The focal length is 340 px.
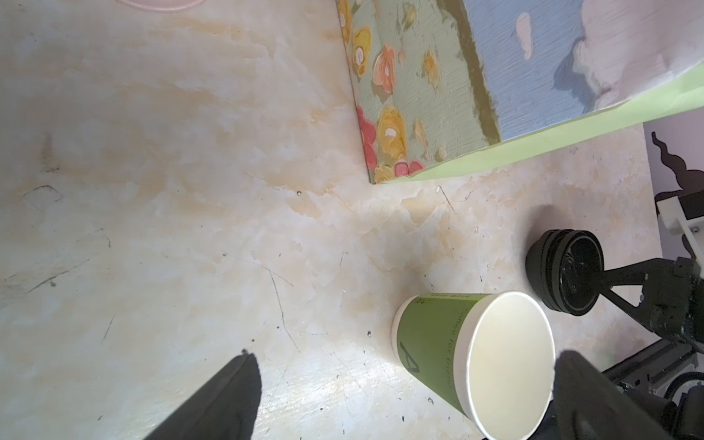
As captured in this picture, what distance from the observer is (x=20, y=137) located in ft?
0.712

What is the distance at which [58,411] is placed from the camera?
0.729 feet

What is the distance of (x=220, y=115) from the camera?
0.258 meters

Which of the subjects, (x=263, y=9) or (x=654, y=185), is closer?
(x=263, y=9)

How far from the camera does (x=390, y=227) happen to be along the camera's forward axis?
314mm

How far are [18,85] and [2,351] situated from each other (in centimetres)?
13.4

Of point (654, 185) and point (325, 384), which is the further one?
point (654, 185)

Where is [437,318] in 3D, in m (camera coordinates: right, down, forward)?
(0.065, 0.067, 0.253)

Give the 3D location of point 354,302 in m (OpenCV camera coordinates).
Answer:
(0.005, 0.063, 0.296)

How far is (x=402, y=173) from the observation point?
0.263 metres

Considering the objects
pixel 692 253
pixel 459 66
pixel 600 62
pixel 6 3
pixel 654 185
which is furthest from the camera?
pixel 654 185

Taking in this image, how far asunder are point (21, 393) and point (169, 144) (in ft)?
0.468

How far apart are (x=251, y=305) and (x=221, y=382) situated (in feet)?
0.587

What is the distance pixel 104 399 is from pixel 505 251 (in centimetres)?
35.5

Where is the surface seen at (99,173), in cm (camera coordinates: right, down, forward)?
(-15.0, -2.8, 23.1)

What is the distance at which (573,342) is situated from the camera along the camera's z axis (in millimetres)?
421

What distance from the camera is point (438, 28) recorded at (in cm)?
19.3

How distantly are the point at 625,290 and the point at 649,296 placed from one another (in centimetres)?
11.7

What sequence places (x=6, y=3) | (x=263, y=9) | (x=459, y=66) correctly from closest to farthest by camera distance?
(x=459, y=66)
(x=6, y=3)
(x=263, y=9)

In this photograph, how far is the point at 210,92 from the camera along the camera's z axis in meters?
0.256

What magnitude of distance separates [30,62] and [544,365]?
1.222ft

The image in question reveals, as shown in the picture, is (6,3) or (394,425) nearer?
(6,3)

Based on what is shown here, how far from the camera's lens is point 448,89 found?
195 mm
